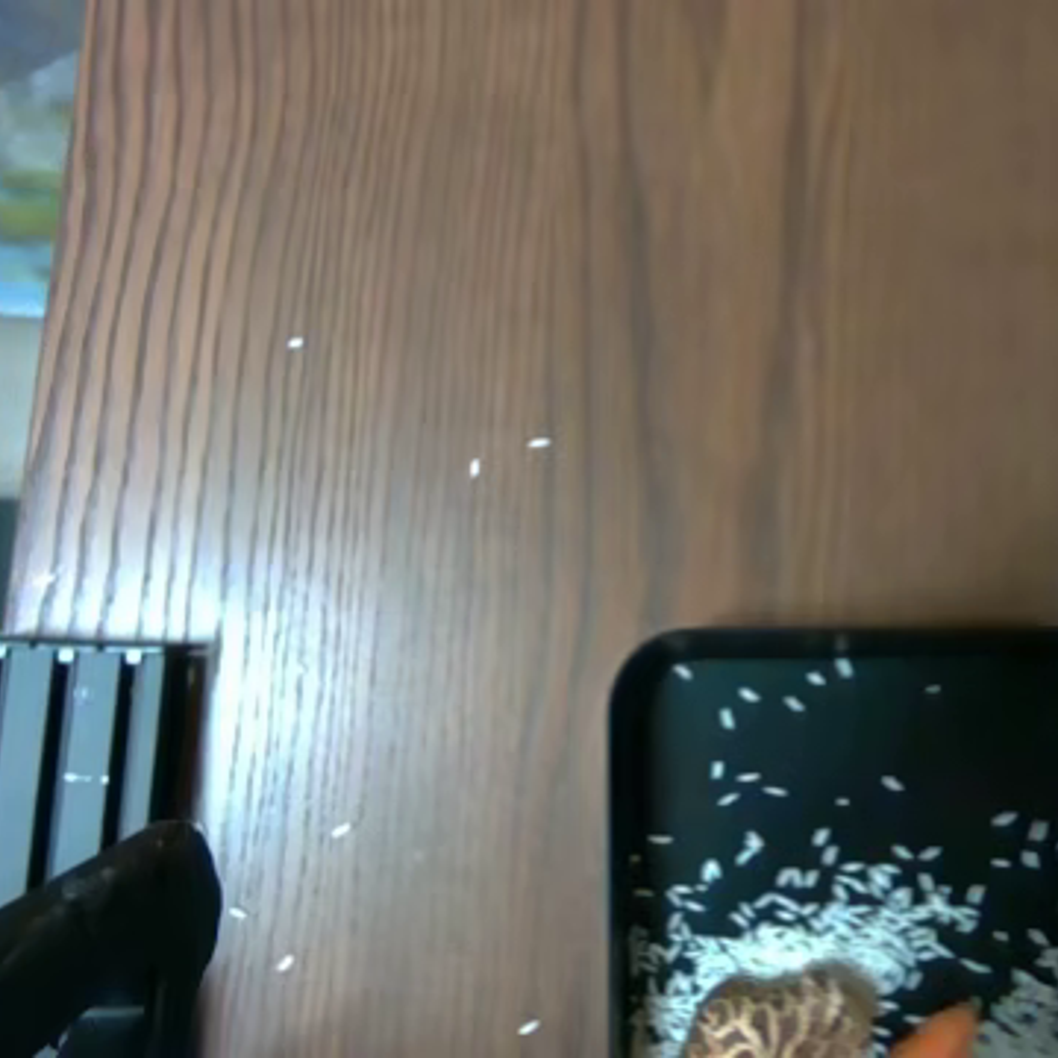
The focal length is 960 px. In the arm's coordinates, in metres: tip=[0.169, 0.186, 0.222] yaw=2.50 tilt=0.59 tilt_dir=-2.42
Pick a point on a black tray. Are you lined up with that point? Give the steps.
Black tray: pixel (1009, 721)
Spot straight below the gripper: (570, 710)
Gap right in the image ≈ 0.157 m
Gap up in the image ≈ -0.004 m
Image right, in the arm's axes = (cos(yaw), sin(yaw)) = (cos(2.50), sin(2.50)) = (-0.801, 0.598)
Image up, in the arm's axes = (-sin(yaw), cos(yaw)) = (-0.598, -0.801)
Move = gap right × image right + gap up × image up = 0.157 × (-0.801, 0.598) + (-0.004) × (-0.598, -0.801) = (-0.123, 0.097) m
Target = tip + move = (0.169, 0.186) + (-0.123, 0.097) = (0.046, 0.283) m
Distance to move = √((-0.123)² + 0.097²) = 0.157 m
Lined up (within 0.02 m)? 0.157 ≥ 0.02, so no
